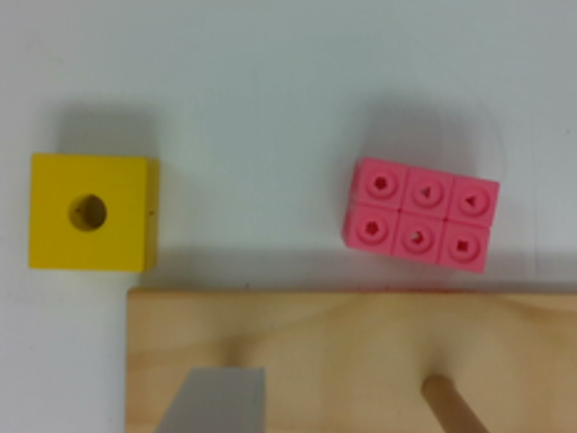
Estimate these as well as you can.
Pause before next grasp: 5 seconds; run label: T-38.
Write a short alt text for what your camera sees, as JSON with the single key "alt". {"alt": "A yellow block and a pink studded piece on a pale surface beside a wooden board with a peg"}
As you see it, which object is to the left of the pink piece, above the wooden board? The yellow block with a hole
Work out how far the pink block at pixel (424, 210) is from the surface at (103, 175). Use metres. 0.138
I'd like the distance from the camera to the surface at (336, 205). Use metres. 0.358
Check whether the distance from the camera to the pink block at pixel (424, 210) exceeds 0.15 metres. yes
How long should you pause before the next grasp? You should pause for 5 seconds before the next grasp.
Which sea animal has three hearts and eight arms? An octopus
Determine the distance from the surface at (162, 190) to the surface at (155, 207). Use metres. 0.012
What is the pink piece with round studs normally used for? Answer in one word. Building
